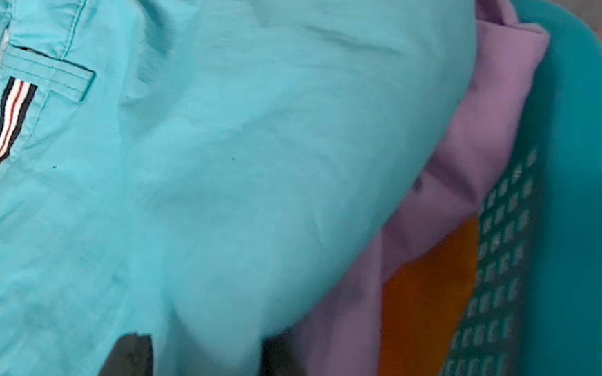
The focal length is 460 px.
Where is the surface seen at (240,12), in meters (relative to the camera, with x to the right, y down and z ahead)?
(-0.022, -0.059, 0.161)

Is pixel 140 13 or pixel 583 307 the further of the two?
pixel 140 13

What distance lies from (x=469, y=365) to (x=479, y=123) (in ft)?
0.240

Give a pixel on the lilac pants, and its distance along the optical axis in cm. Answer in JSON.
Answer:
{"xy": [487, 104], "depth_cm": 16.4}

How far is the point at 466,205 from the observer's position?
17.9 centimetres

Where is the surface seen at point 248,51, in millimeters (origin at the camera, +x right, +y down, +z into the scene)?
(-17, -41, 145)

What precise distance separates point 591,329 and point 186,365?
0.102 m

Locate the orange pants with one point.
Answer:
(422, 333)

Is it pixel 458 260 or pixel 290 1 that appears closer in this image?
pixel 290 1

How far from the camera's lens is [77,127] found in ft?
0.637

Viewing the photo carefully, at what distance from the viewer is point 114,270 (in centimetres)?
17.0

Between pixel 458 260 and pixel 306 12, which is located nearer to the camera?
pixel 306 12

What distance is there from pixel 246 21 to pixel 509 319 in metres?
0.116

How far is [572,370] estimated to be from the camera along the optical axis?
137 millimetres

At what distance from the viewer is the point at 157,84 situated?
0.177 m

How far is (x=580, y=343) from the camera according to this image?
13.8cm

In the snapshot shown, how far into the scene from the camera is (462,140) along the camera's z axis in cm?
16.6

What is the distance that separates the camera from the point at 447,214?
0.178m

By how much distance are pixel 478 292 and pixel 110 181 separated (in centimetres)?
14.2
